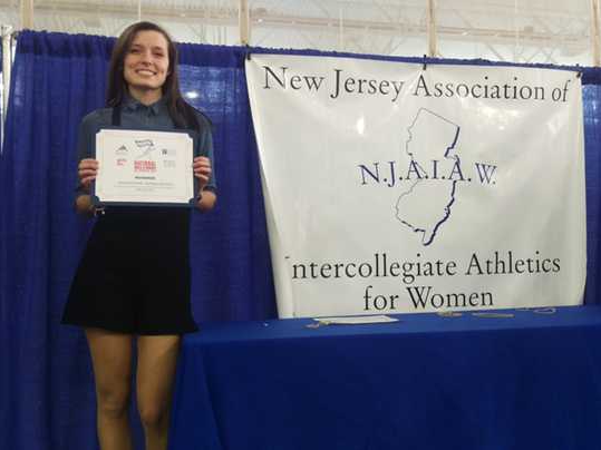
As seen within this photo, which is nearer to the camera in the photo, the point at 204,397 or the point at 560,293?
the point at 204,397

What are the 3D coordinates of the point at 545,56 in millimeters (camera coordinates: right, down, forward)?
(1143, -787, 2777)

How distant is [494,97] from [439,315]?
3.53 ft

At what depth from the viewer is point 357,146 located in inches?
98.7

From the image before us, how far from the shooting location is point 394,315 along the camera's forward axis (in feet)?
7.24

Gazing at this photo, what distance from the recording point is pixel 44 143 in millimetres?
2289

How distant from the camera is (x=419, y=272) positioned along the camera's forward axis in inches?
100

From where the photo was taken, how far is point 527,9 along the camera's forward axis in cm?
282

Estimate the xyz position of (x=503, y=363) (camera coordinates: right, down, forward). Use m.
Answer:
(0.61, 0.41, 1.78)

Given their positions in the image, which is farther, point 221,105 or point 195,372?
point 221,105

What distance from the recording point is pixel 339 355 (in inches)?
67.7

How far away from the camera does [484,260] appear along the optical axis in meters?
2.60

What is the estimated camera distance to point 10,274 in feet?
7.37

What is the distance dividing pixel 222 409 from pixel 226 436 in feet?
0.24

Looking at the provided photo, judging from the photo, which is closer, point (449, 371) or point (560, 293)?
point (449, 371)

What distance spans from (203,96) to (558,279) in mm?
1730

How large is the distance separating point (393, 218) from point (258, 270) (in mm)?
601

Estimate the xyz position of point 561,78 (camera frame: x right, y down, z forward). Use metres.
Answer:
(1.18, -0.67, 2.70)

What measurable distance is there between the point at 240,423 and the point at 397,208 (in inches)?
47.4

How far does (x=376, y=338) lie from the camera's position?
5.67 feet

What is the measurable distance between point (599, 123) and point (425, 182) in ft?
3.08
